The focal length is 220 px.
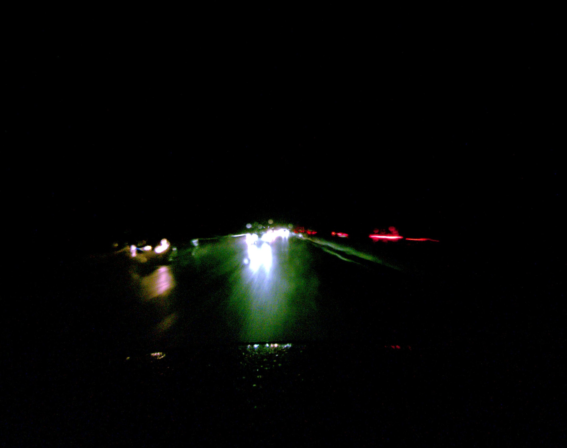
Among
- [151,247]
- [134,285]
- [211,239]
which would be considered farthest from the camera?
[211,239]

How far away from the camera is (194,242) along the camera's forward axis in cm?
1559

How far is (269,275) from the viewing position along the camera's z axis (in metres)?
8.01

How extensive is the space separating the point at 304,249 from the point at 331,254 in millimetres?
4723

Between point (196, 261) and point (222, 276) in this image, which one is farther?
point (196, 261)

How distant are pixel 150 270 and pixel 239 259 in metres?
4.61

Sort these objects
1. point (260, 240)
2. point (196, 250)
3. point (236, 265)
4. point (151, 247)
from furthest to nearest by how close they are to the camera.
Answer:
point (260, 240) → point (196, 250) → point (151, 247) → point (236, 265)

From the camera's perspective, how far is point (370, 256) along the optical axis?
8.28m

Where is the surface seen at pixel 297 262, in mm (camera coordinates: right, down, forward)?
(731, 1952, 11085)

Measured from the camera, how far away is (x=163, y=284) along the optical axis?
716 cm

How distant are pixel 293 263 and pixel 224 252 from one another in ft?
27.7

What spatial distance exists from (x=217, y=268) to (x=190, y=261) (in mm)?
3683

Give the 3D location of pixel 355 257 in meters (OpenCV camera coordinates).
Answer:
(3.32, 1.54, 9.98)

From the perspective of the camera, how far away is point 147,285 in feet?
23.5

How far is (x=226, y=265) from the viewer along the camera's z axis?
10.8m

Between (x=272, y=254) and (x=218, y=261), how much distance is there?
4.03 meters

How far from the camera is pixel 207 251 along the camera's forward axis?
62.3 ft

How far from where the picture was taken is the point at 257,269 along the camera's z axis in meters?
9.24

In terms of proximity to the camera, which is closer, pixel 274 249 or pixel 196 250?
pixel 196 250

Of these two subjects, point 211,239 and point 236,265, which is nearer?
point 236,265

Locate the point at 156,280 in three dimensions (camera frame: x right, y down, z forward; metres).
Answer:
(-4.69, 2.08, 7.94)

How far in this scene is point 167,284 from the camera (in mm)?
7264

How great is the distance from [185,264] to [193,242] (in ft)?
12.6
